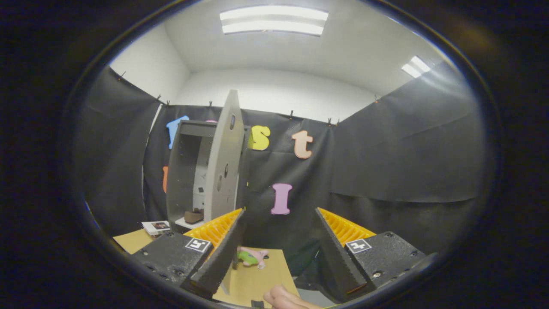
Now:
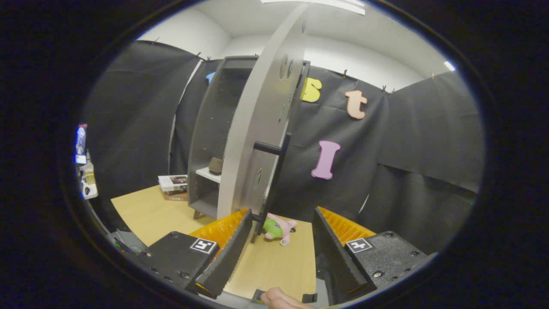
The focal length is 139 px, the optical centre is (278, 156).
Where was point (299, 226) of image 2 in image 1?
[271, 254]
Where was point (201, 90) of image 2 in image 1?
[163, 142]
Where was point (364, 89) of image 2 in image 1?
[309, 127]
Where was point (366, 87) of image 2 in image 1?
[312, 124]
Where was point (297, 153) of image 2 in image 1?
[255, 197]
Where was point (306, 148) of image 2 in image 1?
[262, 192]
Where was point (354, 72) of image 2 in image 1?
[301, 110]
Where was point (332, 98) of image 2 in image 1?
[280, 143]
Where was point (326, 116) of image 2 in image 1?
[276, 161]
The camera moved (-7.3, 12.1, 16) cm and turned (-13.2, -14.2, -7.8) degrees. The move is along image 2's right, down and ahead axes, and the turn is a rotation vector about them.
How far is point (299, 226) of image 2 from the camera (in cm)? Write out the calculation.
In image 1: (271, 254)
Lens distortion: too large to triangulate
Estimated depth ≈ 81.5 cm
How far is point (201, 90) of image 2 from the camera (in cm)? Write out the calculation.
In image 1: (163, 142)
Lens distortion: too large to triangulate
Estimated depth ≈ 92.1 cm
